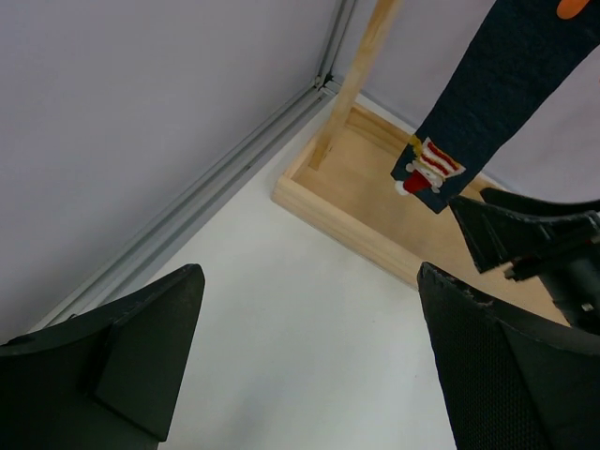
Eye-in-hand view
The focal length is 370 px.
- From the camera's point of view, is point (577, 276) or point (280, 254) farther away?
- Point (280, 254)
- From the camera's point of view, is point (47, 295) or point (427, 242) farther away?
- Point (427, 242)
- From the camera's point of view, is point (307, 392) or point (514, 283) farther away?
- Point (514, 283)
